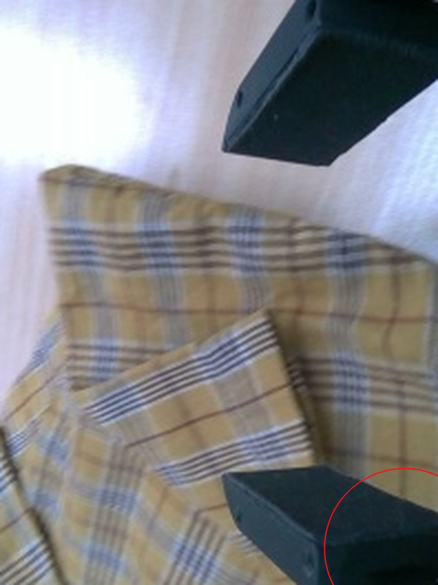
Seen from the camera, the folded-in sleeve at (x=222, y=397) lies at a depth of 16.0 centimetres.
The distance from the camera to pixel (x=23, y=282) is 25.1 centimetres.
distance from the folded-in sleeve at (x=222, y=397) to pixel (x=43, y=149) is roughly 15.9 centimetres
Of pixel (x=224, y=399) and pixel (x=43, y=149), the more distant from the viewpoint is pixel (x=43, y=149).
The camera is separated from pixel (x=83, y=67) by 23.0 centimetres.
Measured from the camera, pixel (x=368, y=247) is 14.2 centimetres away.
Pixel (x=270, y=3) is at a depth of 17.5 centimetres.
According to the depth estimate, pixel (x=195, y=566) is 17.1 centimetres from the camera.
